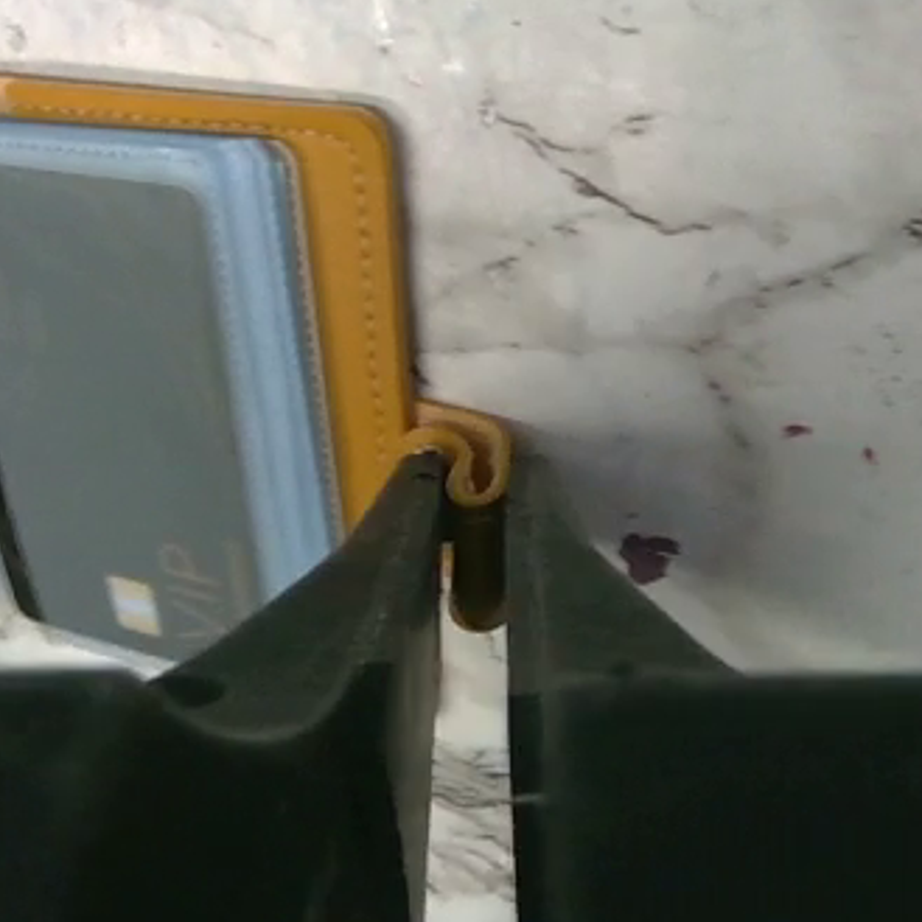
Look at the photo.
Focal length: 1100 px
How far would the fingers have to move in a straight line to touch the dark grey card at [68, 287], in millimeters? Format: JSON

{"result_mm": 65}

